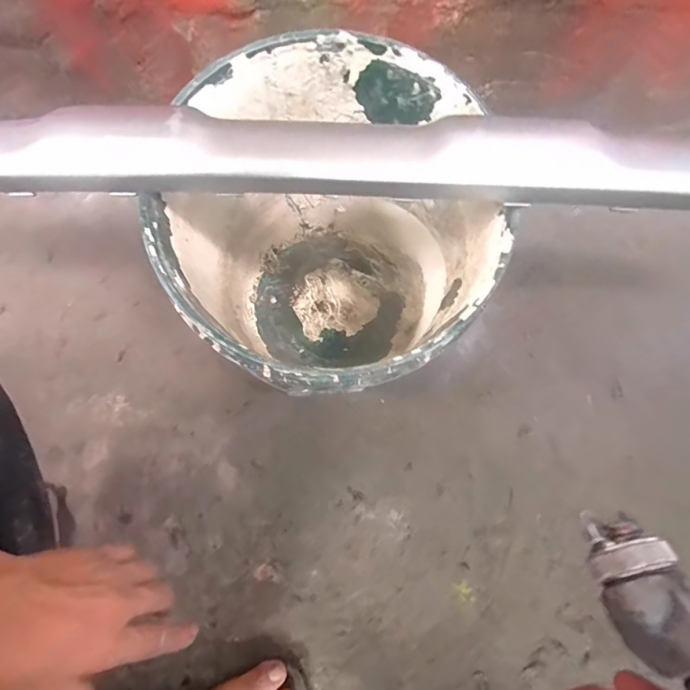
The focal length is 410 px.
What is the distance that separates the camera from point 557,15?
77.7cm

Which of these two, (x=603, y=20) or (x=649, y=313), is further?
(x=603, y=20)

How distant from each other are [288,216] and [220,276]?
16.1 centimetres

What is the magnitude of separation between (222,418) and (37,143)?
0.398m

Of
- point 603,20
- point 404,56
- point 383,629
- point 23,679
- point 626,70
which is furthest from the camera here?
point 626,70

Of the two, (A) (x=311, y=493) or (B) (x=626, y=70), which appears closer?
(A) (x=311, y=493)

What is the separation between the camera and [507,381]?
2.117 ft

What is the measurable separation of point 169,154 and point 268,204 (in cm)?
26.0

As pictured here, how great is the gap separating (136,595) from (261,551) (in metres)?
0.298

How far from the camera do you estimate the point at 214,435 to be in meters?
0.598

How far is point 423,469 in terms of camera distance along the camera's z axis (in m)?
0.616

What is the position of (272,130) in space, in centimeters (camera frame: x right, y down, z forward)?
(-5.4, -16.0, 30.8)

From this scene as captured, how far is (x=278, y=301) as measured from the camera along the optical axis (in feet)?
2.126

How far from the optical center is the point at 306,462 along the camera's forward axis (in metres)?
0.603

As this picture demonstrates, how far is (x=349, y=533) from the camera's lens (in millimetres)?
588

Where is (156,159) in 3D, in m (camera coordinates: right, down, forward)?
(-0.136, -0.133, 0.296)

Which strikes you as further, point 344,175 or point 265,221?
point 265,221

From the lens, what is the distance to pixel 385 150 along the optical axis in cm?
30.1

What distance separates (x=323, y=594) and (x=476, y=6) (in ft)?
3.359

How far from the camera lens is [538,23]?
0.795m

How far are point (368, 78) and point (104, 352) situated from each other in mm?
519

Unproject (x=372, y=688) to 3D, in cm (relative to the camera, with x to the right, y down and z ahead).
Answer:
(3.5, 44.0, 52.7)

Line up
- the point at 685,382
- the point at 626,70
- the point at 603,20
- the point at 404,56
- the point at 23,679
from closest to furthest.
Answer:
the point at 23,679
the point at 404,56
the point at 685,382
the point at 603,20
the point at 626,70
